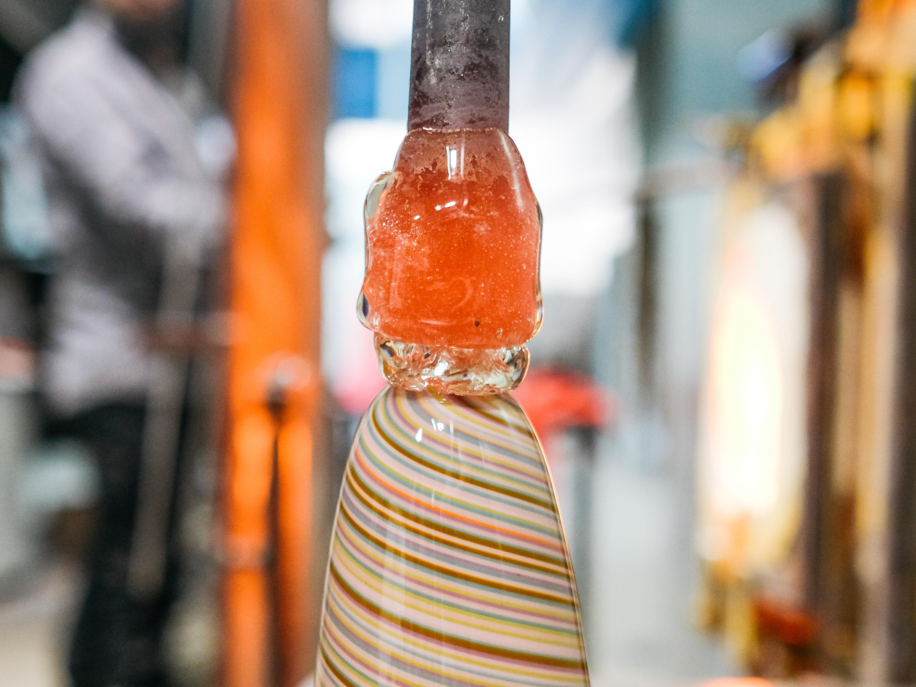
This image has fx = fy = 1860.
(1) What's the biggest dimension of the grey jacket?
Solution: ~0.72 m
(2) From this vantage point, how far off is the grey jacket?
Solution: ~3.35 m
